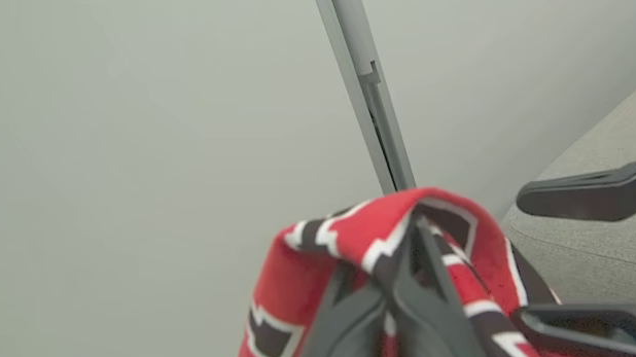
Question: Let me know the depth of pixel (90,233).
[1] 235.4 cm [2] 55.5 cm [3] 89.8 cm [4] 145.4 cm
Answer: 2

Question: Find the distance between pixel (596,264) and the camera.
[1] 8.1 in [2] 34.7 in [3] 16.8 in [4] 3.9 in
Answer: 3

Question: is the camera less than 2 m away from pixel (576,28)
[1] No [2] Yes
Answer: 2

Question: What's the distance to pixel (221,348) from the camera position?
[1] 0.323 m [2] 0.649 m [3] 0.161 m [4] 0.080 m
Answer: 2

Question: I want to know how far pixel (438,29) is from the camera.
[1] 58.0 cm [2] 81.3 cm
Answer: 2

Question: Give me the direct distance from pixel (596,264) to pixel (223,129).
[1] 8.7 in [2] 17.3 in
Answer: 2

